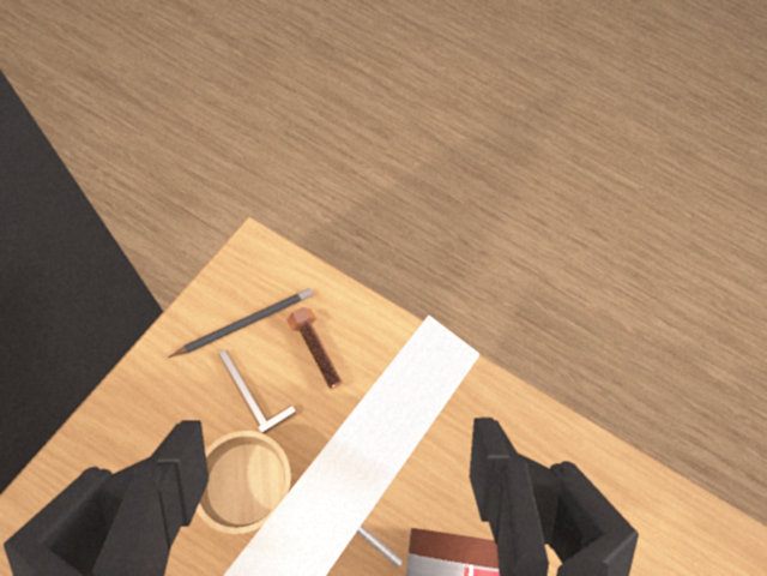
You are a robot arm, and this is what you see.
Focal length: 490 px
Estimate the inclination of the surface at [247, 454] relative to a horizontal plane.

Approximately 0°.

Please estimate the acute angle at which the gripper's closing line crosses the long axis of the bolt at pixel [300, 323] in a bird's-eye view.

Approximately 61°.

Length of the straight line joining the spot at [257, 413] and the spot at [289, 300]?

Approximately 9.2 cm.

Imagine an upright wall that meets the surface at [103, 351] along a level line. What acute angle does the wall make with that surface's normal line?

Approximately 90°.

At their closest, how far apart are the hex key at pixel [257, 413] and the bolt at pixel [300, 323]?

Approximately 2.9 cm.

